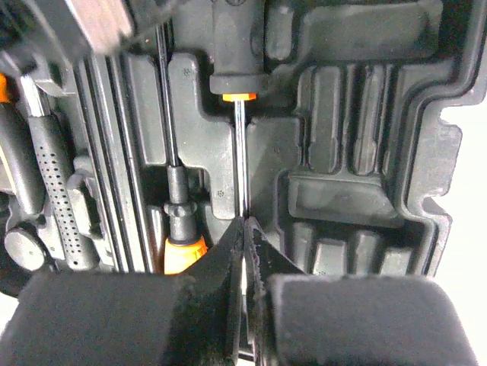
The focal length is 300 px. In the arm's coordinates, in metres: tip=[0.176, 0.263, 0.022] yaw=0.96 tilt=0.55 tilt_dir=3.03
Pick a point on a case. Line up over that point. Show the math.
Case: at (365, 191)
Spot straight below the gripper: (244, 223)
Offset right in the image ≈ 0.054 m
Offset up in the image ≈ 0.021 m
Image right, in the arm's axes = (cos(yaw), sin(yaw)) = (cos(0.96), sin(0.96)) = (0.574, 0.819)
Image up, in the arm's axes = (-sin(yaw), cos(yaw)) = (-0.819, 0.574)
Move = offset right × image right + offset up × image up = 0.054 × (0.574, 0.819) + 0.021 × (-0.819, 0.574) = (0.014, 0.056) m
New position = tip + move = (0.176, 0.263) + (0.014, 0.056) = (0.190, 0.319) m
Length of the move = √(0.014² + 0.056²) = 0.058 m
Already lined up (within 0.02 m)? 0.058 ≥ 0.02, so no
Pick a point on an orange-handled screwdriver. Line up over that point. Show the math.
Orange-handled screwdriver: at (183, 252)
Spot straight below the gripper: (244, 223)
Offset right in the image ≈ -0.033 m
Offset up in the image ≈ -0.019 m
Image right, in the arm's axes = (cos(yaw), sin(yaw)) = (cos(0.96), sin(0.96)) = (0.574, 0.819)
Image up, in the arm's axes = (-sin(yaw), cos(yaw)) = (-0.819, 0.574)
Move = offset right × image right + offset up × image up = -0.033 × (0.574, 0.819) + (-0.019) × (-0.819, 0.574) = (-0.003, -0.038) m
New position = tip + move = (0.176, 0.263) + (-0.003, -0.038) = (0.173, 0.225) m
Length of the move = √((-0.003)² + (-0.038)²) = 0.038 m
Already lined up (within 0.02 m)? 0.038 ≥ 0.02, so no
